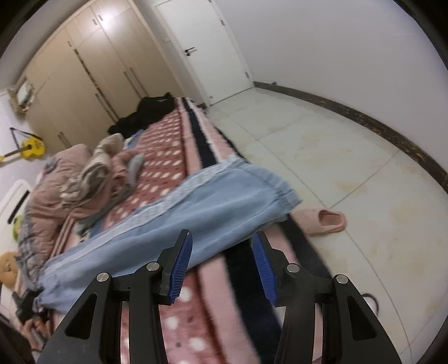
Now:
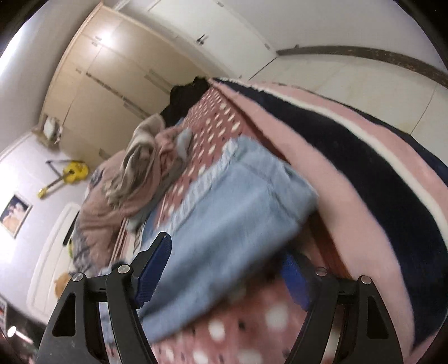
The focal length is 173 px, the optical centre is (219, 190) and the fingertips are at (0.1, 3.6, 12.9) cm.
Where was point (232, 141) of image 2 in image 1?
[169, 191]
